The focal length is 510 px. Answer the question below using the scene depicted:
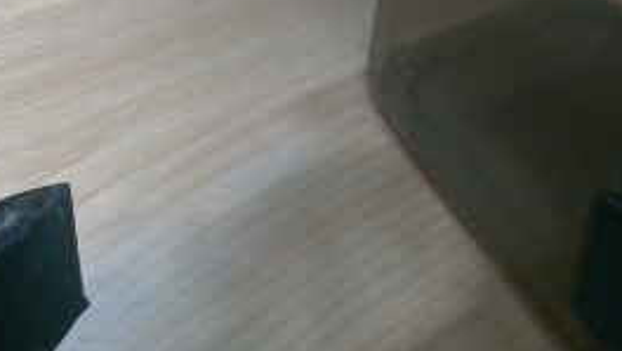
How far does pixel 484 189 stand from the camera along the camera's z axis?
141 millimetres

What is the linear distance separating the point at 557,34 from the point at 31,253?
101 millimetres

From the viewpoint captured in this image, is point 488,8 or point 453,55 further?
point 453,55

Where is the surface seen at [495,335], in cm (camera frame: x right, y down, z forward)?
(4.8, 4.2, 13.5)

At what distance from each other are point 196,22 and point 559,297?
5.70 inches

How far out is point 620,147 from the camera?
0.088 m

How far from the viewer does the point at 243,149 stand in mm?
156

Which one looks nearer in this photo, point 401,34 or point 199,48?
point 401,34

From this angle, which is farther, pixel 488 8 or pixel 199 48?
pixel 199 48

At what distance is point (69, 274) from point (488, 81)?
0.334 ft

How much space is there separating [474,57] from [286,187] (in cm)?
6.1

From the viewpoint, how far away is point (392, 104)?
0.164 m

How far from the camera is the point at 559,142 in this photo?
10.0 centimetres

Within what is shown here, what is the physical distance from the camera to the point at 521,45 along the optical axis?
115 millimetres

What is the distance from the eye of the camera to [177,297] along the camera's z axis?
12.9 centimetres

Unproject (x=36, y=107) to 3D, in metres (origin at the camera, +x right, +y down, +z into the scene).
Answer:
(-0.086, -0.022, 0.156)

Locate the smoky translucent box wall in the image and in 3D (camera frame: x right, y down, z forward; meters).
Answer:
(578, 83), at (0.054, -0.018, 0.107)

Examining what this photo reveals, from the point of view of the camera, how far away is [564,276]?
112mm
